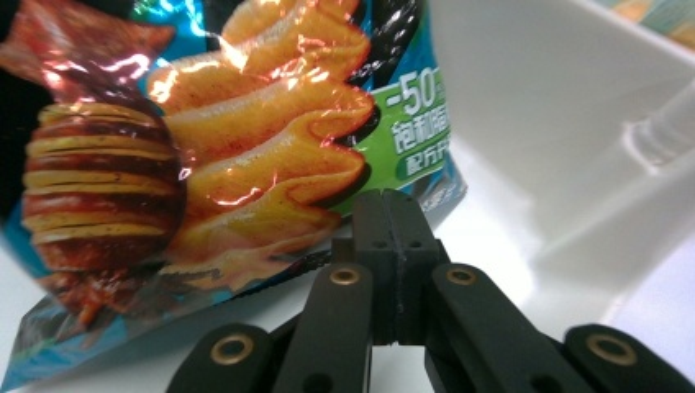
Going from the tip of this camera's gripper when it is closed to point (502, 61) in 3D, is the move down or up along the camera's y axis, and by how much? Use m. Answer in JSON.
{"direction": "up", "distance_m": 0.064}

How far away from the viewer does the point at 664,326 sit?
0.148 m

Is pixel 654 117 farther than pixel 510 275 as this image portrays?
No

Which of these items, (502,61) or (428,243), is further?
(502,61)

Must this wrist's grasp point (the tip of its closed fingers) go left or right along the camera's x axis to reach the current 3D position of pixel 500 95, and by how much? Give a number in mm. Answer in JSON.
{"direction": "right", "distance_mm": 58}

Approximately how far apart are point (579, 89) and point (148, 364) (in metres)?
0.184

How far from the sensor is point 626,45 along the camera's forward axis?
116 millimetres

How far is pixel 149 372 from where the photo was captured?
0.395ft

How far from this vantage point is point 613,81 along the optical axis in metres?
0.123

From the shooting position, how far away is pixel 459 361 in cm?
6.6

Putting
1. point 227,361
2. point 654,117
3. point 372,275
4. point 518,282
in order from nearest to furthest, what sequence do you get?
point 227,361 → point 372,275 → point 654,117 → point 518,282

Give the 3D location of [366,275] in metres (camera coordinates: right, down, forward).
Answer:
(0.004, 0.016, 0.072)

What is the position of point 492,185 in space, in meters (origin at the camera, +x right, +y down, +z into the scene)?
(0.071, -0.005, 0.173)

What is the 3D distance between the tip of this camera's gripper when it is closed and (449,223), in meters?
0.060

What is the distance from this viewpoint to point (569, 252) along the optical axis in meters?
0.152

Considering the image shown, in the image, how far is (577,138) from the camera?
141 millimetres

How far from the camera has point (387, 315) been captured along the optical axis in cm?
8.0

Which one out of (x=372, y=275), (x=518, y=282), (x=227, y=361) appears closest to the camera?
(x=227, y=361)

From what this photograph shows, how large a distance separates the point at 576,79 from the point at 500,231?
68mm

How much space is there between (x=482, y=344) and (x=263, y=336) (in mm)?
36

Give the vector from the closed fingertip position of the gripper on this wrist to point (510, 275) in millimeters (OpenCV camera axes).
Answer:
(59, 26, 37)

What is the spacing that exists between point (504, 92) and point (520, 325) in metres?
0.124

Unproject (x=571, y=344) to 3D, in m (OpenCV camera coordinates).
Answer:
(0.036, 0.024, 0.057)

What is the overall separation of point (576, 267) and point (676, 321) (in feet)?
0.152

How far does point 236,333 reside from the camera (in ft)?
0.199

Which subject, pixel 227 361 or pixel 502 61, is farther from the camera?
pixel 502 61

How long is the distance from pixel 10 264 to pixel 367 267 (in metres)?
0.139
